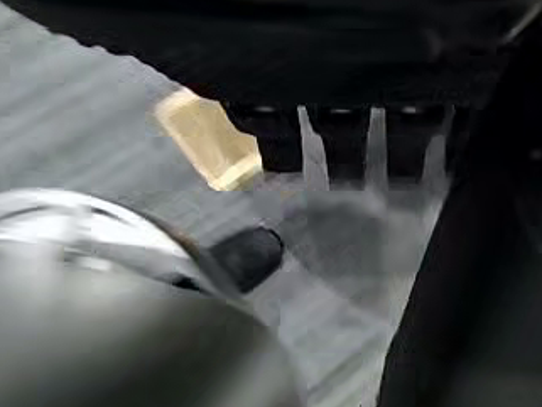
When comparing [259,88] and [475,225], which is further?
[259,88]

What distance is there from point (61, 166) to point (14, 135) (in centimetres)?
5.6

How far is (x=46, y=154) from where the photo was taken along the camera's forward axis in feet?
2.078

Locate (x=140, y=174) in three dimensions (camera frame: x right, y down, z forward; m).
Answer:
(-0.141, -0.030, 0.632)

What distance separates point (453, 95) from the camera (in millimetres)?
78

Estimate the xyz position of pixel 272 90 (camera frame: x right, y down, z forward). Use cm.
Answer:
(0.1, -1.8, 8.4)

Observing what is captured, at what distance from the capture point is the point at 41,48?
64.8 cm

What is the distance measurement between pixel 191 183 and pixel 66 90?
0.543 ft

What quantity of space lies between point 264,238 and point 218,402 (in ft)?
0.993

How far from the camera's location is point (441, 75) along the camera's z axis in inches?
2.79

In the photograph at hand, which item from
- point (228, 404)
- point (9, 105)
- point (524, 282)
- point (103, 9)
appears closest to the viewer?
point (524, 282)

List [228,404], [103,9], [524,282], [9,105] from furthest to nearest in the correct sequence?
[9,105]
[228,404]
[103,9]
[524,282]

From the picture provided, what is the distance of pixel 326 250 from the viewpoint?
628 millimetres

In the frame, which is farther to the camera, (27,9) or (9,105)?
(9,105)

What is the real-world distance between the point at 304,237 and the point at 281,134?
0.501m

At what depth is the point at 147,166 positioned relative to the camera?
63.4cm

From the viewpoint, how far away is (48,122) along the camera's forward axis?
2.093 feet

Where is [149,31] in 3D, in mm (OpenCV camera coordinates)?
(-14, -21, 68)

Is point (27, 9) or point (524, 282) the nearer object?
point (524, 282)

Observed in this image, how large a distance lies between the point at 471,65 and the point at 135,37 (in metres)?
0.043

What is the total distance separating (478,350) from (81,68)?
65.9 cm

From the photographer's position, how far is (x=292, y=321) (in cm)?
61.4

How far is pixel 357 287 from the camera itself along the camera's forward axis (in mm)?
624
